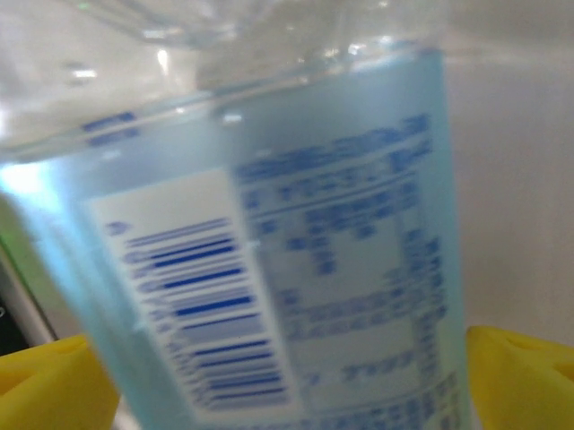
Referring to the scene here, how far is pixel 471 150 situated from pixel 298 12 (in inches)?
2.04

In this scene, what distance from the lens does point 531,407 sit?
2.68 inches

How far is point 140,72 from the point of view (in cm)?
8.5

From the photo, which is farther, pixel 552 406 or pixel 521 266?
pixel 521 266

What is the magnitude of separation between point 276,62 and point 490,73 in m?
0.048

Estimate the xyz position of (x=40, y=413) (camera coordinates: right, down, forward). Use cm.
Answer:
(-4.5, 3.6, 6.4)

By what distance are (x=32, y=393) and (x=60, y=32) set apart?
79 millimetres

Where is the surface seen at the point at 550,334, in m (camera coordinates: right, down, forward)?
(0.077, 0.035, 0.102)

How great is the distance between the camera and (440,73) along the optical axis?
0.261 ft

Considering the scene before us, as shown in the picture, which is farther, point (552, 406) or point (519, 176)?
point (519, 176)

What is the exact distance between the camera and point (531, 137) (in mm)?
82

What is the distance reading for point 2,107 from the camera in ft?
0.305

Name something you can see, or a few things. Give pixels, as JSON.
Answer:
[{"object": "clear blue-labelled bottle", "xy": [269, 268]}]

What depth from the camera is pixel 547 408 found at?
0.064 m

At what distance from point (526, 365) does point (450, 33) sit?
71 mm

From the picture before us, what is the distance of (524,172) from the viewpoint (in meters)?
0.085

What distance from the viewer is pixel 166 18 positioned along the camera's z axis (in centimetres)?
8.0
